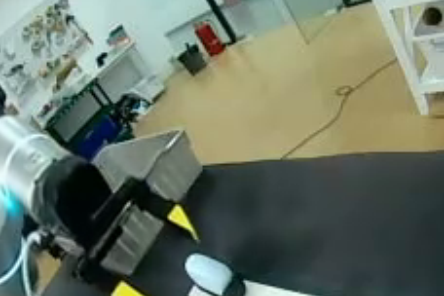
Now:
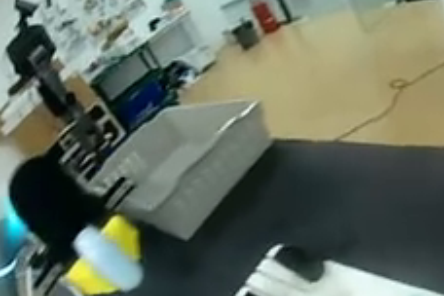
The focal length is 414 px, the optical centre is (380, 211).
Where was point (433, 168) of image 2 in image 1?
[345, 176]
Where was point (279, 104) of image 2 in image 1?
[228, 126]
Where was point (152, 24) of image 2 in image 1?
[100, 59]
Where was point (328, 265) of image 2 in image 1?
[248, 286]
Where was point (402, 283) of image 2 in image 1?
out of view
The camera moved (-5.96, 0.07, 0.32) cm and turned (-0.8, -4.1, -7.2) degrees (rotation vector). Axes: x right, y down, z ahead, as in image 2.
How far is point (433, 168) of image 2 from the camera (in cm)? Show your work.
Same point in image 1: (345, 176)
Lens distortion: small
Corrected for the turn = (345, 176) rotated by (0.8, 4.1, 7.2) degrees = (380, 168)
Shift in x = 380 − 433 = -53 px
Pixels from centre = 380 − 380 = 0 px
Depth = (focal length × move right − pixels from centre × move ahead) ÷ shift = (414 × (-5.96) − 0 × 0.32) ÷ (-53) = (-2467.44 − 0) ÷ (-53) = -2467.44 ÷ (-53) = 46.6 cm
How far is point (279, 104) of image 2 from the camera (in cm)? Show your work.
Same point in image 1: (228, 126)
Lens distortion: too large to triangulate
Depth ≈ 269.3 cm
